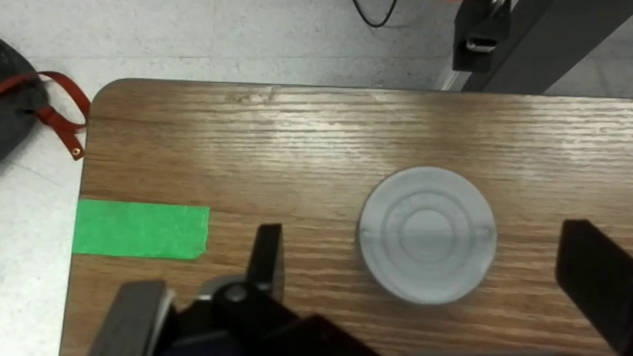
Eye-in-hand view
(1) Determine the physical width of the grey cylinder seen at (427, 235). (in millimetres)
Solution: 45
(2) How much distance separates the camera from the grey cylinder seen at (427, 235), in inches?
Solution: 6.5
